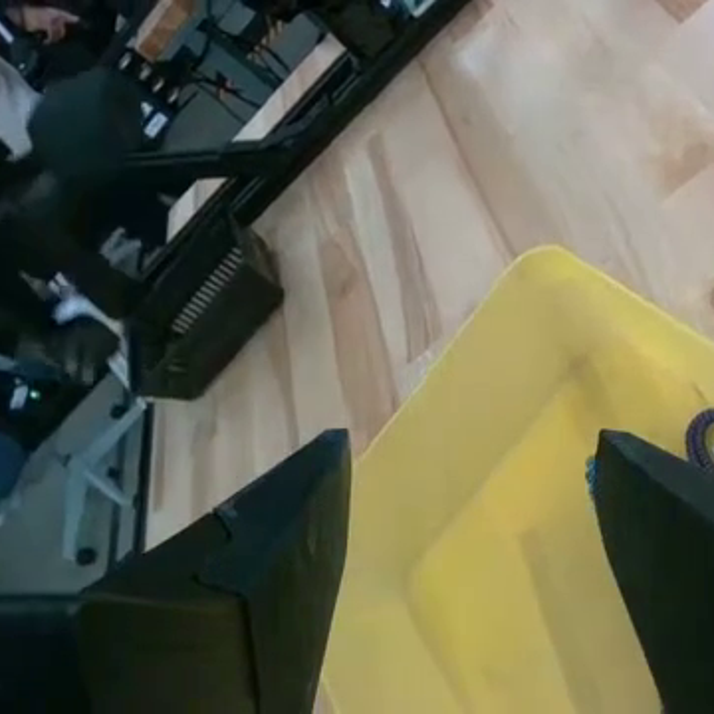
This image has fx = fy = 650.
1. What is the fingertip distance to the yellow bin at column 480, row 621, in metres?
0.203
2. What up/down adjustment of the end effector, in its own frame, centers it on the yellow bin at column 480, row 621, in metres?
0.156 down
